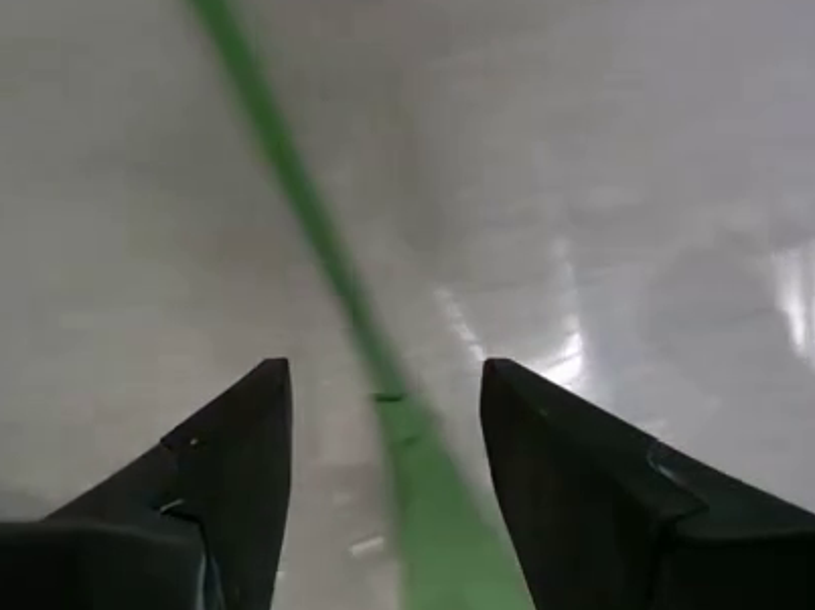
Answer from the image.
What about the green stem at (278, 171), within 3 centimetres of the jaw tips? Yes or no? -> no
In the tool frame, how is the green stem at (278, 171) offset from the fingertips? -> 1.8 centimetres left, then 3.4 centimetres up, then 1.4 centimetres forward
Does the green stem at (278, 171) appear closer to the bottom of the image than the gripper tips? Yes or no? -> no
